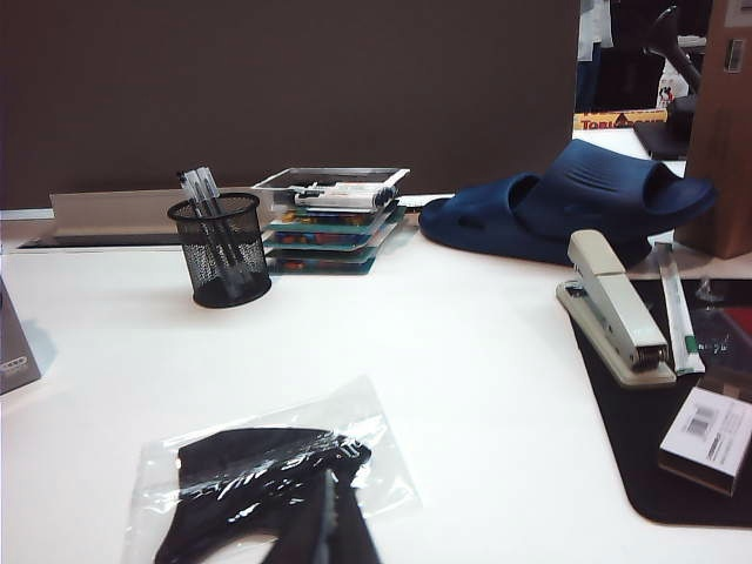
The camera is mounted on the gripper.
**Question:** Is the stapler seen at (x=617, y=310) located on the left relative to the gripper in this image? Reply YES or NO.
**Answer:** NO

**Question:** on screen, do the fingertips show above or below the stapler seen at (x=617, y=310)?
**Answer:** below

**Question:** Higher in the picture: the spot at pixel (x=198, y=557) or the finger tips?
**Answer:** the finger tips

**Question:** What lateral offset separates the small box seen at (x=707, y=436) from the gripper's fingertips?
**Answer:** right by 190 millimeters

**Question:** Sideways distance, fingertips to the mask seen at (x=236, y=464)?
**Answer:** left by 88 millimeters

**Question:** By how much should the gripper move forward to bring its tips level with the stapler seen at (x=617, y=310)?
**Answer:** 261 millimeters

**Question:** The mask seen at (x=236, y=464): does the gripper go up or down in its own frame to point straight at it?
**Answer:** down

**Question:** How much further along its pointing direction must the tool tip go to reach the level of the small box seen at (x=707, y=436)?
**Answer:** 155 millimeters

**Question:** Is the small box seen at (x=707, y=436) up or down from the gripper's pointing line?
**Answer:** down

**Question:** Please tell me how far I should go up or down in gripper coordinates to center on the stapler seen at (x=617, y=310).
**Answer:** down by 140 millimeters

